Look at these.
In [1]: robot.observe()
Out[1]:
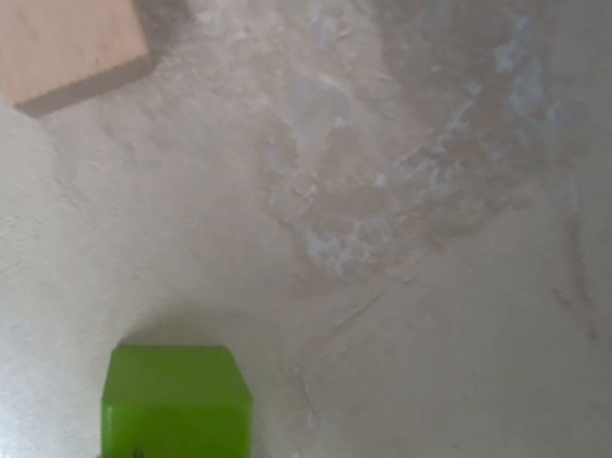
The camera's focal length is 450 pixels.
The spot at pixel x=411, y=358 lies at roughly 0.131 metres from the camera.
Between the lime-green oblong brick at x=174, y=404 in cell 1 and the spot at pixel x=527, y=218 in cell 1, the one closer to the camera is the lime-green oblong brick at x=174, y=404 in cell 1.
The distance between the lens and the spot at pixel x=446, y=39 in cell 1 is 0.125 metres.
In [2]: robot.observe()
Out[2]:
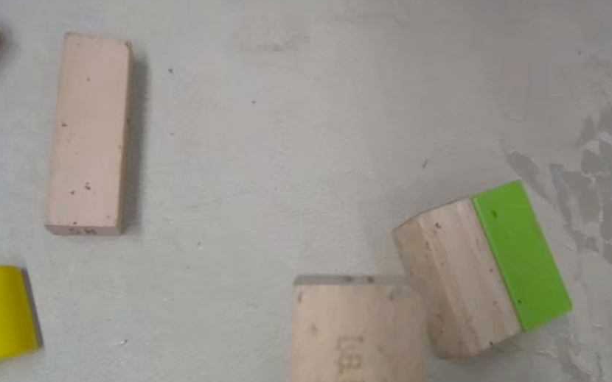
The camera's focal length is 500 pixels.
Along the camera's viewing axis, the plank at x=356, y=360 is 0.087 metres out.
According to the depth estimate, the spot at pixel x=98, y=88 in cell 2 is 0.208 metres from the camera.
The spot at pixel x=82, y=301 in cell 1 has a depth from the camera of 0.099 metres.
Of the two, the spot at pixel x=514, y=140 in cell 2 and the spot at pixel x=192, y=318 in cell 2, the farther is the spot at pixel x=514, y=140 in cell 2.
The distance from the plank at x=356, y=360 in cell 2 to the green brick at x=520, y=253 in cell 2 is 0.156 metres.
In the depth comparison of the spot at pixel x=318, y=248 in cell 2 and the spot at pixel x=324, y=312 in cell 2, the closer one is the spot at pixel x=324, y=312 in cell 2.
